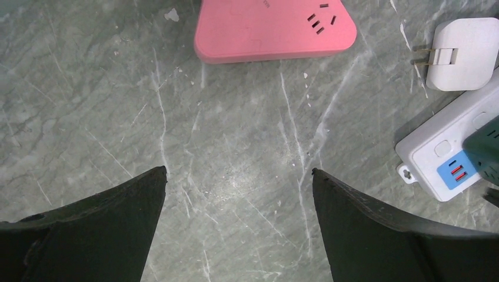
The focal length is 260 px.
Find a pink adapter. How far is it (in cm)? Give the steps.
Location: (250, 30)
Opposite edges: (196, 31), (356, 31)
Apparent span = 356 - 196 = 160 px
Real span ≈ 13.2 cm
Distance = focal length * real span / apparent span = 260 * 13.2 / 160 = 21.4 cm
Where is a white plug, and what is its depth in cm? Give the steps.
Location: (463, 52)
Opposite edges: (462, 19), (462, 90)
Apparent span = 90 - 19 = 71 px
Real span ≈ 6.5 cm
Distance = focal length * real span / apparent span = 260 * 6.5 / 71 = 23.8 cm
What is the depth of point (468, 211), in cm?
31.1
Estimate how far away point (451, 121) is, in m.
0.251
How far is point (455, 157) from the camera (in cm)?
25.3
